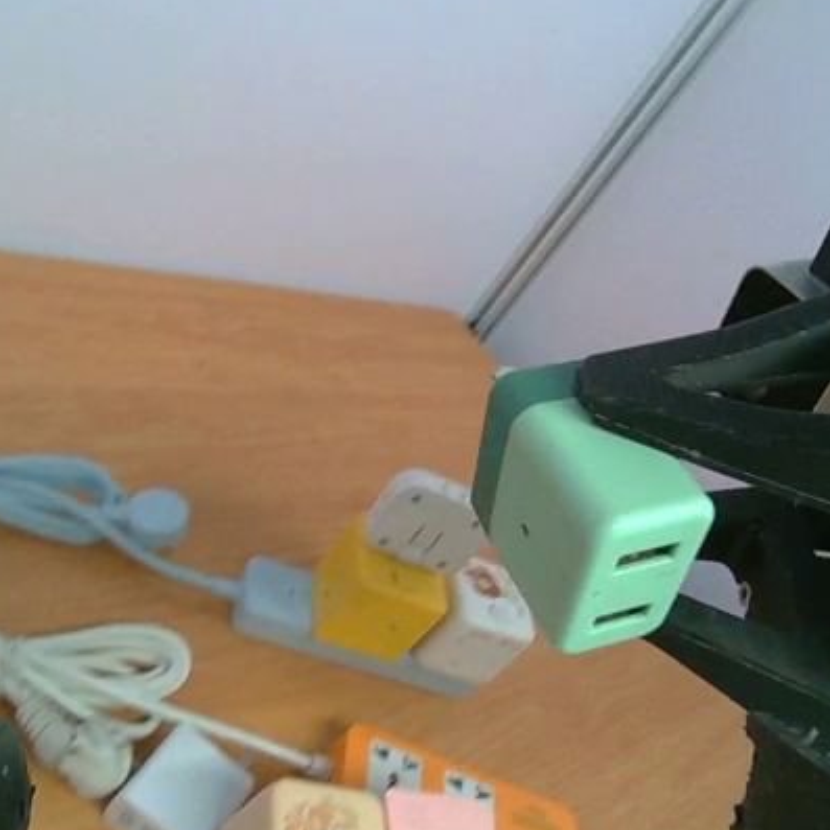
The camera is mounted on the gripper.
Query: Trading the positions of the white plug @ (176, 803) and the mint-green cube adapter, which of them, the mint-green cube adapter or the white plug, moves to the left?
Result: the mint-green cube adapter
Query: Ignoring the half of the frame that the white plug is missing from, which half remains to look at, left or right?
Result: left
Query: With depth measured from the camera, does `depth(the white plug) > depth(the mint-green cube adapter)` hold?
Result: yes
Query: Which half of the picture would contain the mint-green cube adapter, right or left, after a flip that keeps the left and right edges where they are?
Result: right
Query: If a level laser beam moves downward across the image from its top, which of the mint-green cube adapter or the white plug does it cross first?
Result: the mint-green cube adapter
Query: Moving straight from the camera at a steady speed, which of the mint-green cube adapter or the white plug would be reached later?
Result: the white plug
